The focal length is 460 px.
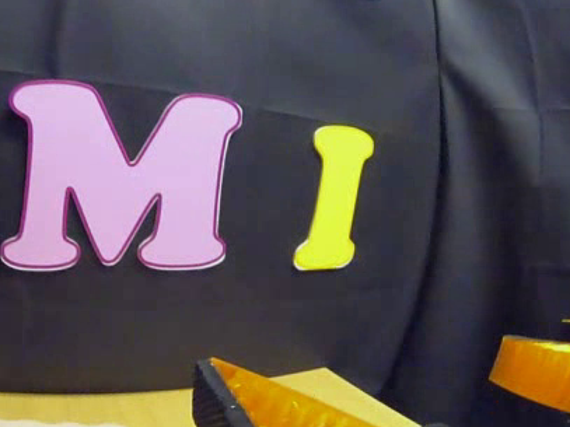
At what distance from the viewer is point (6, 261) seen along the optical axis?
0.580 m

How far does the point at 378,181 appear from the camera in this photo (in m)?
1.002

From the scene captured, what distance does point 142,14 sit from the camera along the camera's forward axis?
0.652 meters

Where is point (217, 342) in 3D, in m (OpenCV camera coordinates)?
(-0.110, 0.276, 0.819)

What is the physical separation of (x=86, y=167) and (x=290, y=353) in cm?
60.8

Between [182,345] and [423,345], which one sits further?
[423,345]

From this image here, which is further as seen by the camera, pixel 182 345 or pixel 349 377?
pixel 349 377

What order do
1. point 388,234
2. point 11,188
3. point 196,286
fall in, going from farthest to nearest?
point 388,234, point 196,286, point 11,188

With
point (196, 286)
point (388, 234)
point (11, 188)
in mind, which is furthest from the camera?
point (388, 234)

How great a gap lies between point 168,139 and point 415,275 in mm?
730

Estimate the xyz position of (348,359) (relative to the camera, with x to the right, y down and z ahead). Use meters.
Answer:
(0.180, 0.387, 1.035)

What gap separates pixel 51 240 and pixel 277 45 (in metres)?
0.586

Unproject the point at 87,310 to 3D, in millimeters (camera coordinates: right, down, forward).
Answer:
(-308, 188, 668)

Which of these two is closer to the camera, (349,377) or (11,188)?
(11,188)

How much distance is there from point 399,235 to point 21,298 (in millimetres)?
814

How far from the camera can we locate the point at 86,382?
706mm

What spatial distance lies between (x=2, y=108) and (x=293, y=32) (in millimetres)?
586

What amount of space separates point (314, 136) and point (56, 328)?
62.6 centimetres

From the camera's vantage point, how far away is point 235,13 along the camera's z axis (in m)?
0.763

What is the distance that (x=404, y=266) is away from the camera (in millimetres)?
1070

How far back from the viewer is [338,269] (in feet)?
3.110

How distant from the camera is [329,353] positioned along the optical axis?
3.266ft

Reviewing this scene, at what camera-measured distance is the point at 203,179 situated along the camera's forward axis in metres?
0.752
